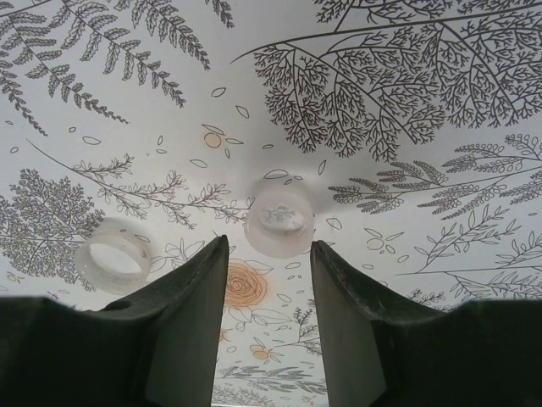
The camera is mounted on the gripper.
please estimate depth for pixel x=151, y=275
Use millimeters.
approximately 202 mm
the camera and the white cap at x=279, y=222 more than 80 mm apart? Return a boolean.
true
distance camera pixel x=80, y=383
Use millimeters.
approximately 41 mm
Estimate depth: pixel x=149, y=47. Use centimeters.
approximately 12.8 cm
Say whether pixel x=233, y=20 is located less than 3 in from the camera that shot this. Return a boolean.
false
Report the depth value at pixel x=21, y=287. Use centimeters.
approximately 22.8 cm
